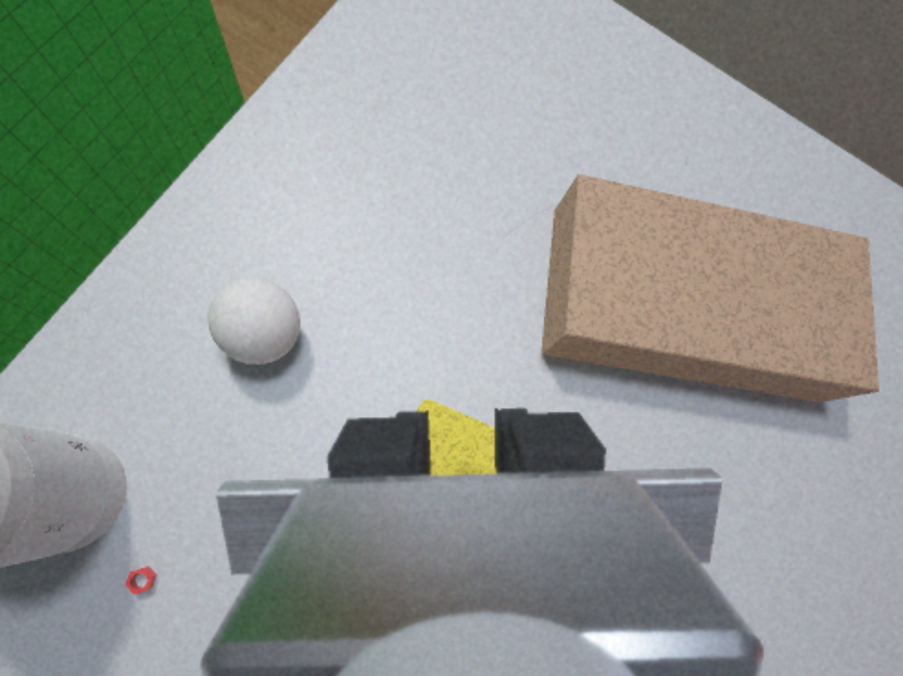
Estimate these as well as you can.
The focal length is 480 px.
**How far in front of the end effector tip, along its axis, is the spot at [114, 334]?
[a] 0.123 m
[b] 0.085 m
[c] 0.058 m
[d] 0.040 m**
b

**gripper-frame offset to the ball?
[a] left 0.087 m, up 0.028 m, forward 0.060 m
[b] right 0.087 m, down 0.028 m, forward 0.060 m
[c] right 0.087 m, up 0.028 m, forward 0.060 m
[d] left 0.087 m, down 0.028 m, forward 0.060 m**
a

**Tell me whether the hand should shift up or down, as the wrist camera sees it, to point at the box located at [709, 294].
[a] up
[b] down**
a

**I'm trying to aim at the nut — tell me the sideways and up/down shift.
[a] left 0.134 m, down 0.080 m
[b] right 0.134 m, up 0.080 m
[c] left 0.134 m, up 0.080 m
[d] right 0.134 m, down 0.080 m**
a

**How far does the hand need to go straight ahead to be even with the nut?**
0.031 m

